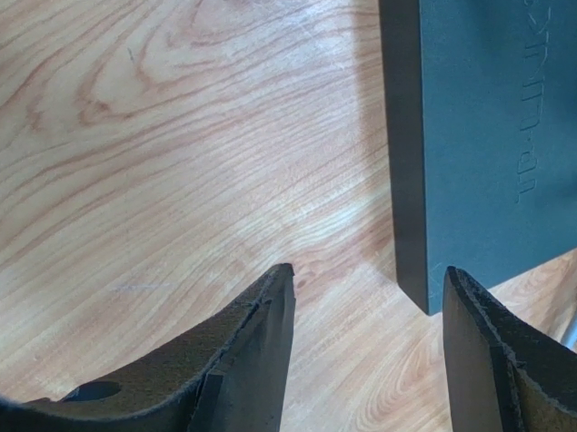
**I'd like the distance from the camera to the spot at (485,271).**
24.5cm.

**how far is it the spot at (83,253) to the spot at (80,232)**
0.8cm.

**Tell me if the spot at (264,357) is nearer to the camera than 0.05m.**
No.

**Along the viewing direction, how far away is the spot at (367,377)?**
28.5cm.

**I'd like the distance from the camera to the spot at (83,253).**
20.0cm.

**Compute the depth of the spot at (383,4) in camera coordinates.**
19.5cm.

